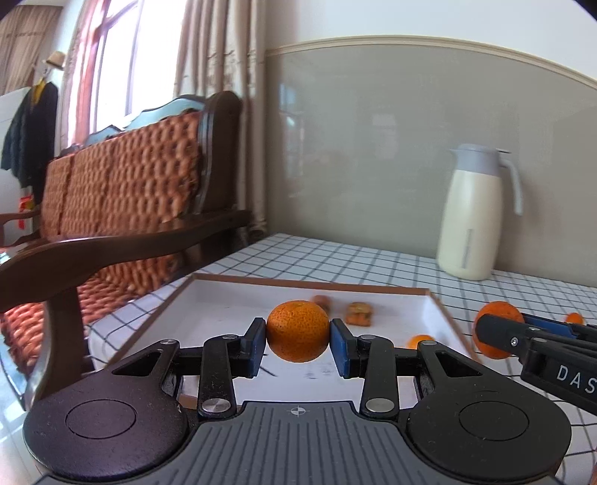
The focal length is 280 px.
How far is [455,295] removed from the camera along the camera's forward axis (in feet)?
1.42

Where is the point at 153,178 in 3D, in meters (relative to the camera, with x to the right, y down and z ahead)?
(-0.410, -0.225, 0.689)

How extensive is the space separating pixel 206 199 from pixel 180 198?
70mm

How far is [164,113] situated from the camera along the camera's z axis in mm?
727

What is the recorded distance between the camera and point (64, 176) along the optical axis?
103.8 cm

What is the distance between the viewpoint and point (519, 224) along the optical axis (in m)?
0.52

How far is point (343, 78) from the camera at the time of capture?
611mm

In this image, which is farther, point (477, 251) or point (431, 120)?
point (431, 120)

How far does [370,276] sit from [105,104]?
1.82 metres

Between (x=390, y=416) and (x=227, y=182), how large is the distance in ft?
2.40

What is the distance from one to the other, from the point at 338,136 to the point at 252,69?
0.32 metres

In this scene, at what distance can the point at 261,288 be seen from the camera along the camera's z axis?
369mm

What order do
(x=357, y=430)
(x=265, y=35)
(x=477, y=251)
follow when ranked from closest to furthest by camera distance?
(x=357, y=430) → (x=477, y=251) → (x=265, y=35)

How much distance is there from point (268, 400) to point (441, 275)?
44.0 cm

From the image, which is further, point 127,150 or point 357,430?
point 127,150

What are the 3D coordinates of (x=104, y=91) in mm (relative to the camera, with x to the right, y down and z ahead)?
(-1238, -1061, 1215)

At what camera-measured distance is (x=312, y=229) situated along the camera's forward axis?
2.518 ft

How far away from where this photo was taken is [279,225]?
80.9cm

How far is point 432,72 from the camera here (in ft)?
1.68

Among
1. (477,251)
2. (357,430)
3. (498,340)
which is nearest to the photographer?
(357,430)

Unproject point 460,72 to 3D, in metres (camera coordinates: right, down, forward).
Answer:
(0.395, -0.452, 0.478)

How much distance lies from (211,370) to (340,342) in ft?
0.19
